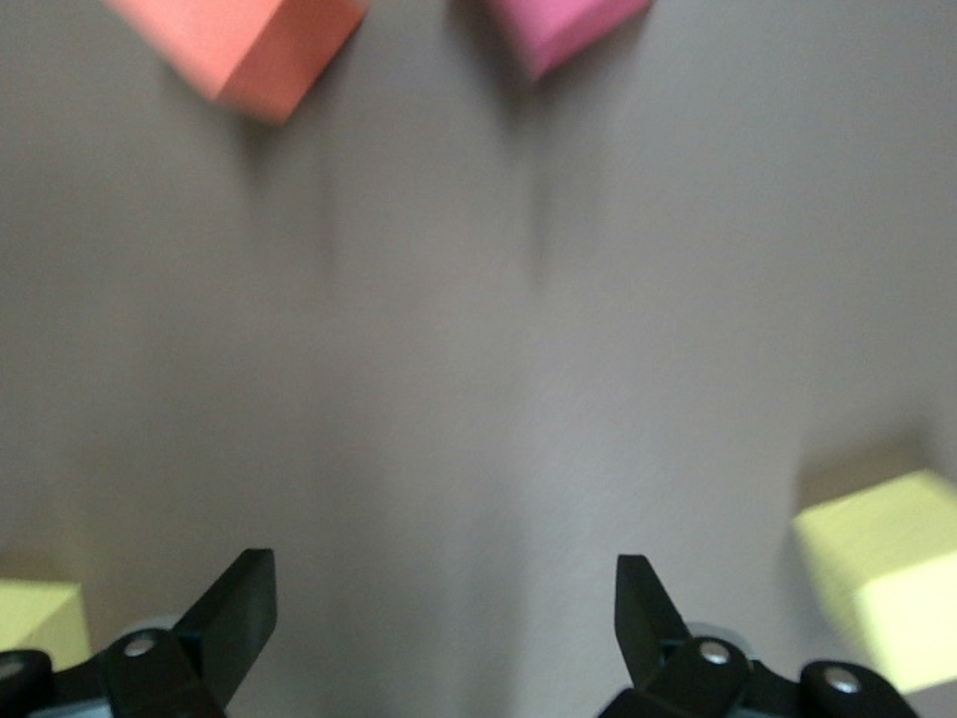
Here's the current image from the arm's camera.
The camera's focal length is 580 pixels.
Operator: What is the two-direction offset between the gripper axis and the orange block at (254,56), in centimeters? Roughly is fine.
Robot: Left: 7 centimeters / up: 17 centimeters
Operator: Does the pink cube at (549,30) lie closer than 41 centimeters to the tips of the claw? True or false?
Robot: True
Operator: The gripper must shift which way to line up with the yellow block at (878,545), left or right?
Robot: Right
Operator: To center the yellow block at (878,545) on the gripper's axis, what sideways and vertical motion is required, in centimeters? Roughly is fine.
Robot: Right: 19 centimeters / down: 3 centimeters
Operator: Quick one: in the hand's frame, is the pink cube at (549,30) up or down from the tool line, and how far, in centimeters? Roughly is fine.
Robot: Up: 17 centimeters
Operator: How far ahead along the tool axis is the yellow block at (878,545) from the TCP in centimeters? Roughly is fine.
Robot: Roughly 9 centimeters
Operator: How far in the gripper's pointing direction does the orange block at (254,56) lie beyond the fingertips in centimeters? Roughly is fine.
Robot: Roughly 6 centimeters
